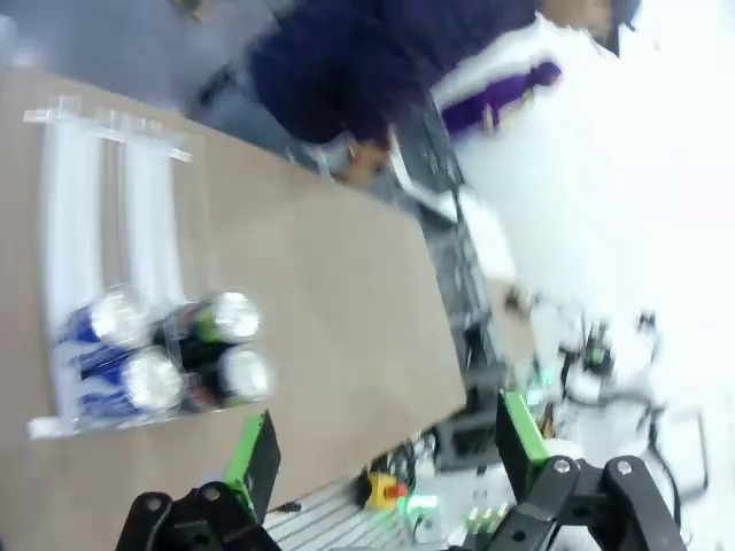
Is the dispenser seen at [97, 196] more distant from the camera than 0.6m? (Y/N)
N
Is point [681, 463] more distant from the camera than 2.4m? (Y/N)
Y
Is point [72, 287] more distant from the camera than 0.6m? (Y/N)
N
Is point [374, 207] more distant from the camera than 0.65m? (Y/N)
Y
Is point [544, 177] more distant from the camera than 8m? (Y/N)
N
